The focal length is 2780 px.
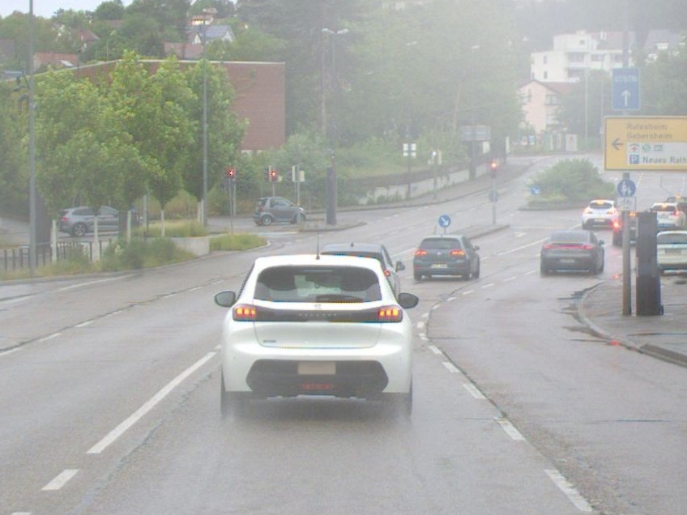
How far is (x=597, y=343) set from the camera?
5918cm

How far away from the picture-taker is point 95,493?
16694mm

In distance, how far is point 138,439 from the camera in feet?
69.5

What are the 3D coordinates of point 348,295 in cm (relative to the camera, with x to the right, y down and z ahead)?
(5, 32, 2348)

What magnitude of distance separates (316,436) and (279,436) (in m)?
0.34

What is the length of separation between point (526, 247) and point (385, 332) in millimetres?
35970

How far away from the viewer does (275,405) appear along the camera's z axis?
77.4 feet

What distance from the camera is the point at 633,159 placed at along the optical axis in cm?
5906

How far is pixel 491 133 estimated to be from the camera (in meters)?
59.3

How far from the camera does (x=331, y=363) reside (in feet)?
76.7

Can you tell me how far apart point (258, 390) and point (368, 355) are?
3.19ft

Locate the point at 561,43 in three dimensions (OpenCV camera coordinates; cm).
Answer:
(464, -453, 5910)

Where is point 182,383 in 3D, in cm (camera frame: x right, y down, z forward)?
(-166, 129, 2855)

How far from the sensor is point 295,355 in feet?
76.7

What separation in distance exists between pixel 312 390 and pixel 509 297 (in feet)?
116

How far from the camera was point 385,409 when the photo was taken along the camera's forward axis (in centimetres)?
2329
